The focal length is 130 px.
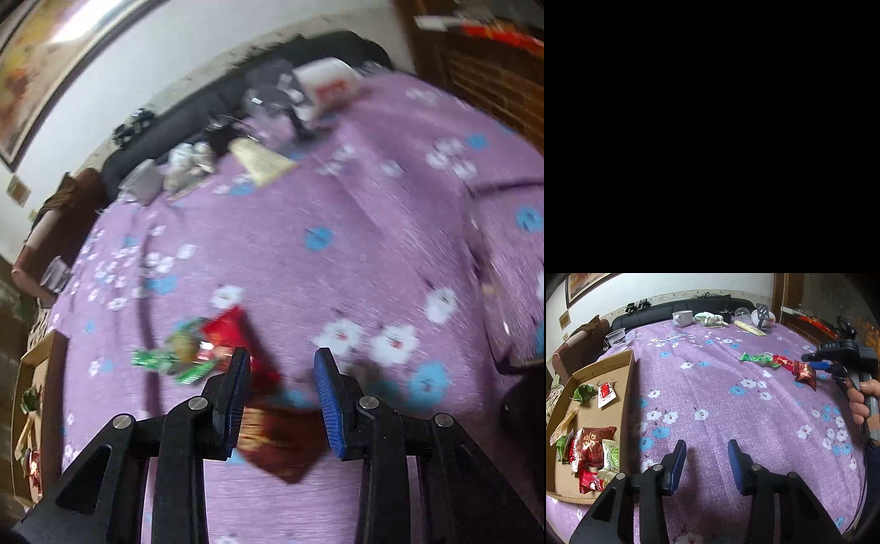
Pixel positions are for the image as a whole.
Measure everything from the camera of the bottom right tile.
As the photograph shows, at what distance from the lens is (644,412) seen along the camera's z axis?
16.7 centimetres

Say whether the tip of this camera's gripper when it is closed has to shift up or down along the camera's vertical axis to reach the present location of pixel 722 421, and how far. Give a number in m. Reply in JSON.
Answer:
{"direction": "up", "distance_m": 0.020}

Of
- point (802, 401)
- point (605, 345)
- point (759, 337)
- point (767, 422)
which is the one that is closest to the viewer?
point (767, 422)

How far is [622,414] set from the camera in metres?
0.126

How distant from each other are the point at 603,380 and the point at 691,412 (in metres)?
0.237

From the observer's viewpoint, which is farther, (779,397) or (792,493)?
(779,397)

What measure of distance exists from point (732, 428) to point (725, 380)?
0.094 meters

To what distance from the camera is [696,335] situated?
0.357 m

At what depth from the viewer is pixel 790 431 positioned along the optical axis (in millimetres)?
145

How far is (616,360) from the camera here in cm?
23.9

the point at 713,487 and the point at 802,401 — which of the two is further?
the point at 802,401

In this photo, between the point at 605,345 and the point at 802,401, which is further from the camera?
the point at 605,345

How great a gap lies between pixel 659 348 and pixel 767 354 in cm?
28.8

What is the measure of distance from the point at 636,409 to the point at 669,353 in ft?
0.576

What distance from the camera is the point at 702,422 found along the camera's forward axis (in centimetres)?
15.9

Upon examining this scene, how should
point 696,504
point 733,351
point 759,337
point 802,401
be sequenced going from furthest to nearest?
point 759,337, point 733,351, point 802,401, point 696,504

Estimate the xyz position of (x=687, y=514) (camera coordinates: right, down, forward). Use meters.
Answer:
(-0.018, 0.098, 0.089)

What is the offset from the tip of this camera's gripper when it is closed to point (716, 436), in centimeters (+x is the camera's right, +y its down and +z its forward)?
(1.2, -0.4, 1.5)

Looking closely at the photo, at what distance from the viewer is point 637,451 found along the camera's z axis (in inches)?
5.01

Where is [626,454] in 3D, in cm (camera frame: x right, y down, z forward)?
(-8.4, 4.7, 11.0)

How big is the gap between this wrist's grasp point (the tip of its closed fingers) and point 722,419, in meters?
0.042

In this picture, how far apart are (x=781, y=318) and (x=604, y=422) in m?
1.808

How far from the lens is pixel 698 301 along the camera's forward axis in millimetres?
1091

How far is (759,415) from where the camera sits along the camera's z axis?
6.43 inches

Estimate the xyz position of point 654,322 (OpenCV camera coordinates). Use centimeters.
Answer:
(-58.1, -98.7, 111.5)

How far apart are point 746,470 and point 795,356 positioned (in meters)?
0.372

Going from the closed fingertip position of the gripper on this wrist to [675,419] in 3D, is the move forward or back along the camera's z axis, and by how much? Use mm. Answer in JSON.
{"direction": "forward", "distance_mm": 31}
